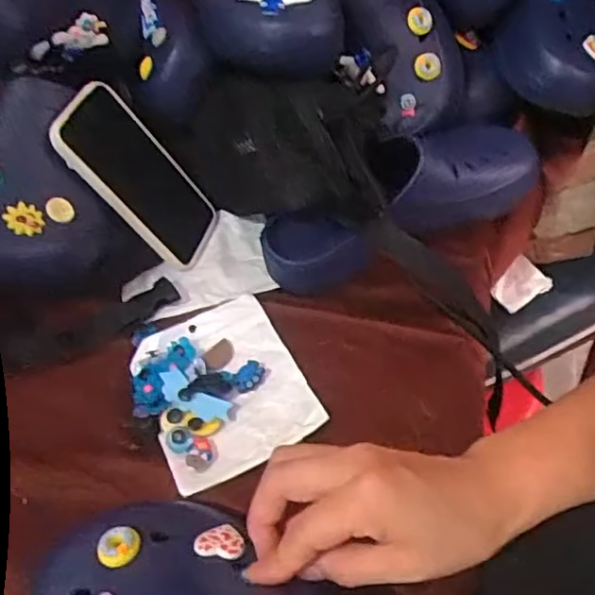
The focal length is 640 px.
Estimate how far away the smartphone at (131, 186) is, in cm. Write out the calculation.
Edges: (65, 106), (205, 245)
Real size across the line of sight ≈ 17.3 cm
Apparent size = sqrt((205 - 65)^2 + (245 - 106)^2) = 197 px
Depth = focal length * real size / apparent size = 640 * 17.3 / 197 = 56.2 cm
